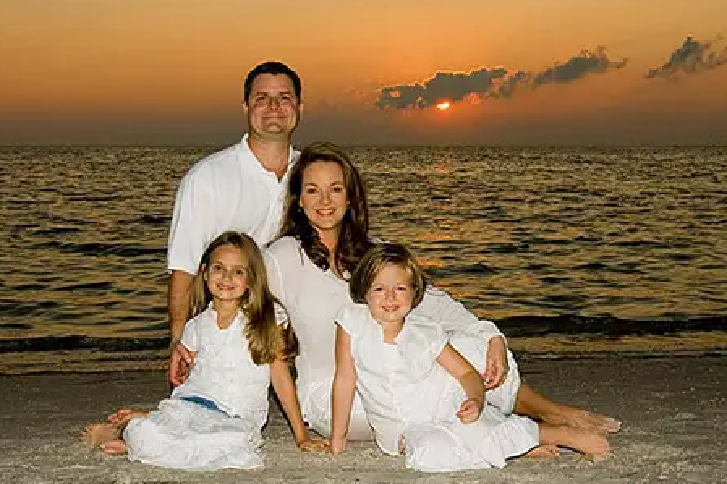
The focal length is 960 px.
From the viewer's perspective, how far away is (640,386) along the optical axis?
6390mm

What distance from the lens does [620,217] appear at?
77.3 feet

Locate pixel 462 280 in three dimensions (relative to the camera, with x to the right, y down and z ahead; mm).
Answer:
(1398, 549, 13716)

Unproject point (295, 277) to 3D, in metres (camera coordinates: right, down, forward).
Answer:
(-0.33, 0.17, 4.68)

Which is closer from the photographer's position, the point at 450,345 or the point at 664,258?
the point at 450,345

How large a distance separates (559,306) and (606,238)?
7974 mm

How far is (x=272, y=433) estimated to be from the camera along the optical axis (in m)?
5.18

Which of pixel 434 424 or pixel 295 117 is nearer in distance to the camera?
pixel 434 424

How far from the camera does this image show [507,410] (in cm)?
465

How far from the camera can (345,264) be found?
15.3 feet

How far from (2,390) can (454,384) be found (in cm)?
342

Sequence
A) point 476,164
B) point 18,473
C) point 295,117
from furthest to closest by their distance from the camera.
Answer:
point 476,164
point 295,117
point 18,473

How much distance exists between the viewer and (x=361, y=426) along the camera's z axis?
468 cm

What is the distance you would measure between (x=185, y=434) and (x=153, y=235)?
612 inches

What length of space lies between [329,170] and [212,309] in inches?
35.0

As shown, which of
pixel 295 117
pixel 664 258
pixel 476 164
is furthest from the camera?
pixel 476 164

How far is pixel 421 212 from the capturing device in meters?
25.6

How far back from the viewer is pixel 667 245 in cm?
1762

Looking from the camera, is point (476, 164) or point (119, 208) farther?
point (476, 164)

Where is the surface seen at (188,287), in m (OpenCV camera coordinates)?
(-0.98, 0.25, 5.37)

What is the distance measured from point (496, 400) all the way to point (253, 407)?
1.16 metres

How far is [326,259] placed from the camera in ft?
15.3

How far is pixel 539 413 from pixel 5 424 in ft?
9.44
